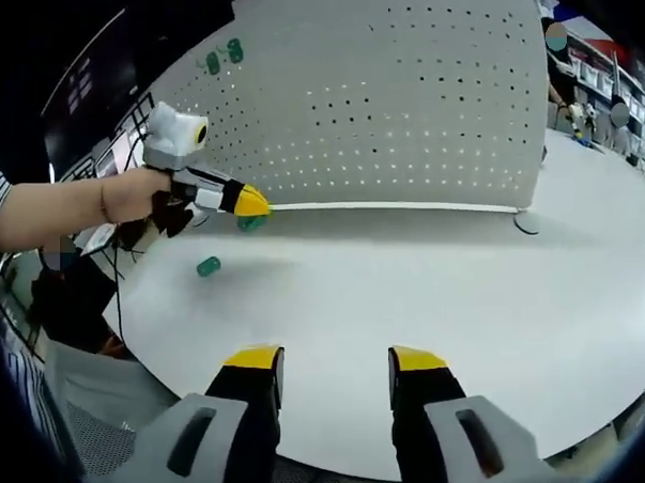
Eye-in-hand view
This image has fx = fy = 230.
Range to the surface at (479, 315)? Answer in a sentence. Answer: The range from the camera to the surface at (479, 315) is 18.6 centimetres.
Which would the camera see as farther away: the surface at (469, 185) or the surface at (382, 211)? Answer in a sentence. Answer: Comparing how far the surface at (469, 185) and the surface at (382, 211) are from the camera, the farther is the surface at (382, 211).
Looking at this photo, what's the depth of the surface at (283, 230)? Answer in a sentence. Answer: The estimated depth of the surface at (283, 230) from the camera is 38.8 centimetres.
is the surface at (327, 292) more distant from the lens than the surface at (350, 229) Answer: No
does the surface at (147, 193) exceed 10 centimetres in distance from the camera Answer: Yes
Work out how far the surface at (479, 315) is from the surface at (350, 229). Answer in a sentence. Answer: The vector from the surface at (479, 315) to the surface at (350, 229) has a length of 22.4 centimetres.
